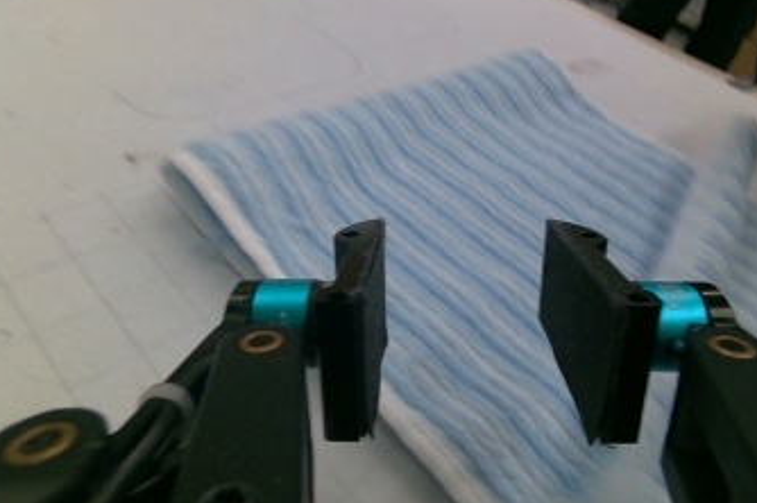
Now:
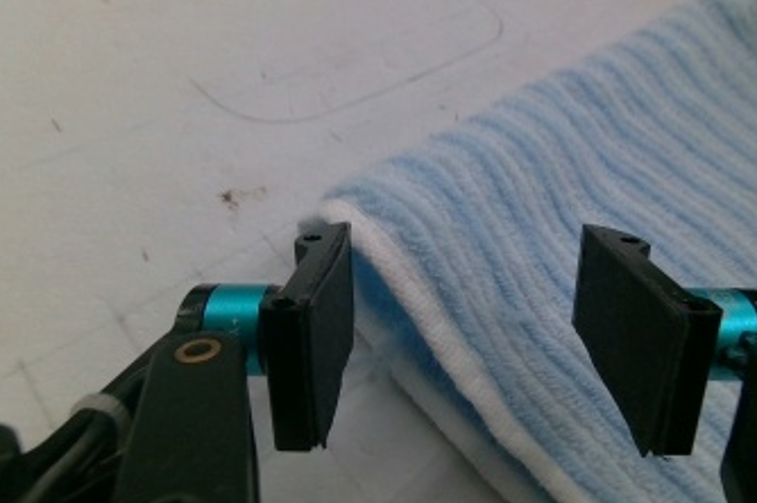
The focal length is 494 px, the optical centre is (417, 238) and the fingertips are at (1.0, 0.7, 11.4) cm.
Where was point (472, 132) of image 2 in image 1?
[295, 121]
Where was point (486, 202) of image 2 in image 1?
[288, 160]
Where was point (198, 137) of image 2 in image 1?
[114, 124]
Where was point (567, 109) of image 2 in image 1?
[381, 116]
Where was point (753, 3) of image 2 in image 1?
[546, 64]
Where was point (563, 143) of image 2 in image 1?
[365, 135]
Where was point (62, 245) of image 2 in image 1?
[9, 178]
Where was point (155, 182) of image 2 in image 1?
[79, 147]
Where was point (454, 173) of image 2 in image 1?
[268, 141]
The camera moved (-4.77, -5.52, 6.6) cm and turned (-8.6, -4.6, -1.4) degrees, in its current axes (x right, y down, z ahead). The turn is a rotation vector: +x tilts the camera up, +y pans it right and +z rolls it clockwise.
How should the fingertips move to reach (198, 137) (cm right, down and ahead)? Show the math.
In image 1: (114, 124)
Lens distortion: small
Without the rotation = (114, 124) rotated by (8.6, 4.6, 1.4) degrees = (157, 43)
Disparity in y = 43 − 137 = -94 px
Pixels from centre = 43 − 238 = -195 px
Depth = (focal length × move down − pixels from centre × move ahead) / disparity = (494 × (-5.52) − (-195) × 6.6) / (-94) = (-2726.88 − (-1287)) / (-94) = -1439.88 / (-94) = 15.3 cm
Right of the camera = (x − centre x) × depth / focal length = (198 − 417) × 15.3 / 494 = -6.8 cm
Down from the camera = (y − centre y) × depth / focal length = (137 − 238) × 15.3 / 494 = -3.1 cm
From the fingertips = (right, down, depth) − fingertips = (-6.8, -3.1, 15.3) − (1.0, 0.7, 11.4) = (-7.8, -3.8, 3.9) cm
Between the fingers? no
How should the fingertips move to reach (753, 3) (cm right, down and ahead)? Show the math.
In image 1: (546, 64)
Lens distortion: small
Without the rotation = (546, 64) rotated by (8.6, 4.6, 1.4) degrees = (606, -27)
Disparity in x = 606 − 753 = -147 px
Pixels from centre = 606 − 417 = 189 px
Depth = (focal length × move right − pixels from centre × move ahead) / disparity = (494 × (-4.77) − 189 × 6.6) / (-147) = (-2356.38 − 1247.4) / (-147) = -3603.78 / (-147) = 24.5 cm
Right of the camera ≈ 16.9 cm
Down from the camera ≈ -11.9 cm
From the fingertips = (right, down, depth) − fingertips = (16.9, -11.9, 24.5) − (1.0, 0.7, 11.4) = (15.9, -12.6, 13.1) cm
Between the fingers? no
